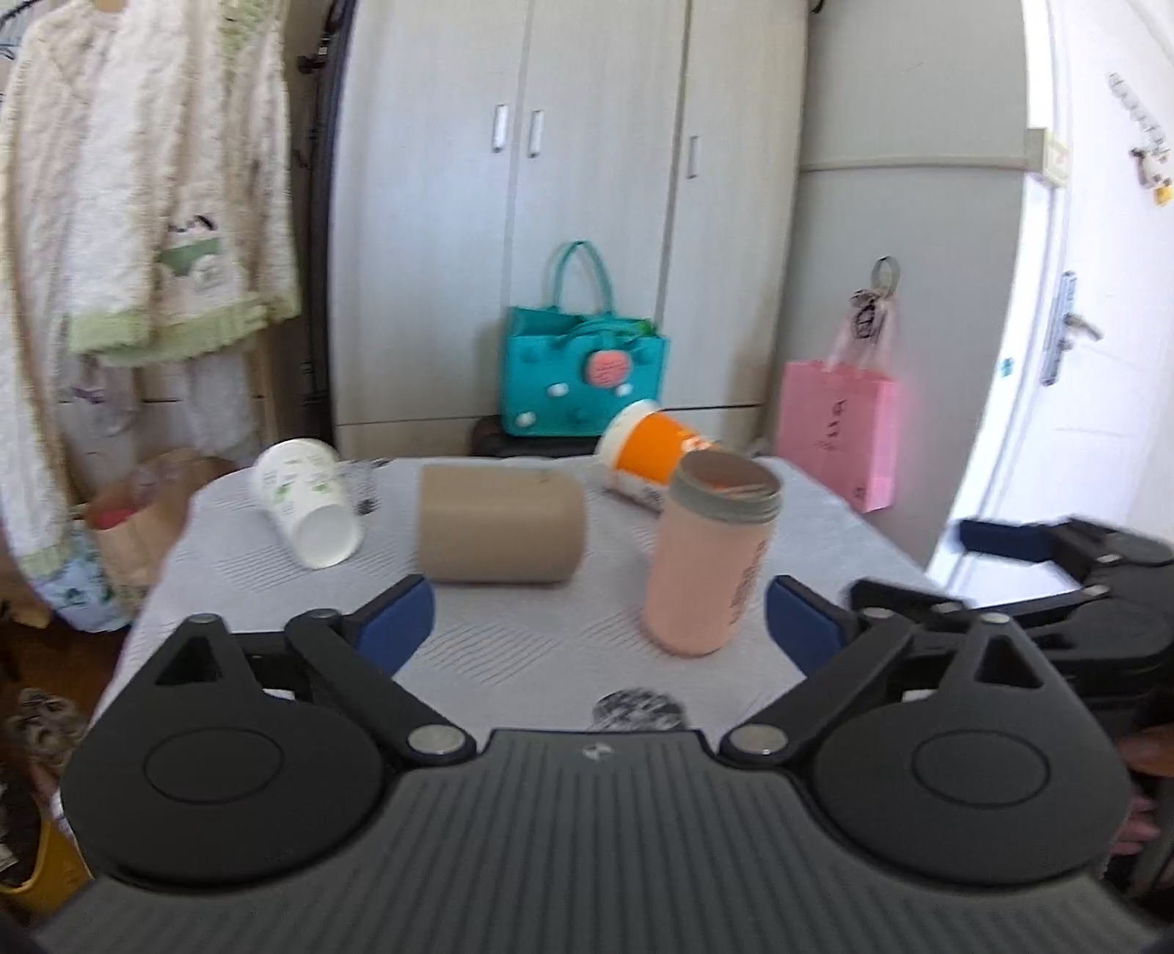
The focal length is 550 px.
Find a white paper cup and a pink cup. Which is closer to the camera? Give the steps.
White paper cup: at (295, 481), depth ≈ 33.1 cm
Pink cup: at (723, 501), depth ≈ 25.6 cm
Comparison: 25.6 < 33.1
Closer: pink cup
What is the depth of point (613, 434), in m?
0.452
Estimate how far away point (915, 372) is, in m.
0.900
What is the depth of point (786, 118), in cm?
108.8
